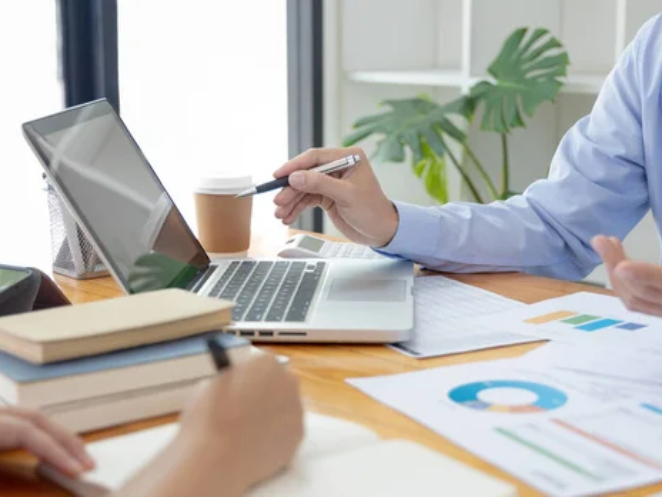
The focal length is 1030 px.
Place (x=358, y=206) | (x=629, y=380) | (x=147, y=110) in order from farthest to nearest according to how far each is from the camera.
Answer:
(x=147, y=110) → (x=358, y=206) → (x=629, y=380)

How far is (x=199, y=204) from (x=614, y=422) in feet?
2.81

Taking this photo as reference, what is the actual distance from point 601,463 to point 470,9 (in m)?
2.20

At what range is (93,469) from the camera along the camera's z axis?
2.38 feet

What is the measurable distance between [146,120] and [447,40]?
106 cm

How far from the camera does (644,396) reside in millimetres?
902

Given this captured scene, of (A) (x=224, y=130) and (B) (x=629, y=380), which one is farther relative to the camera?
(A) (x=224, y=130)

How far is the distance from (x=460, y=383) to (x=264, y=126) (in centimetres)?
214

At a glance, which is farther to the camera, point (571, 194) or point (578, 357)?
point (571, 194)

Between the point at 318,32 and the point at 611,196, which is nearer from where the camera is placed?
the point at 611,196

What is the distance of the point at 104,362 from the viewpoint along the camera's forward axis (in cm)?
83

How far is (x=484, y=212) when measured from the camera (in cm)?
148

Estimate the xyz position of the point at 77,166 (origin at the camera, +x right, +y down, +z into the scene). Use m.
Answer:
(-0.29, -0.09, 1.20)

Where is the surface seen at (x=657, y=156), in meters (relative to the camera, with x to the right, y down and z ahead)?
(0.48, -0.14, 1.50)

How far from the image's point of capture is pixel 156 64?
264 centimetres

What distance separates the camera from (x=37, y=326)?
2.79ft

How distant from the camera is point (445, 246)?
1.40m

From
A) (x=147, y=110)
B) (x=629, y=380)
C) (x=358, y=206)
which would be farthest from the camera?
(x=147, y=110)

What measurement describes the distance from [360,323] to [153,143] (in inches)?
65.4

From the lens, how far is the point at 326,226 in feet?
10.2

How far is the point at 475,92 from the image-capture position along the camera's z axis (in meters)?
2.69

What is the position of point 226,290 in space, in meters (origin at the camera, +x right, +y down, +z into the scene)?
(-0.13, 0.05, 1.24)

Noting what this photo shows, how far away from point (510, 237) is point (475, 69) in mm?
1452
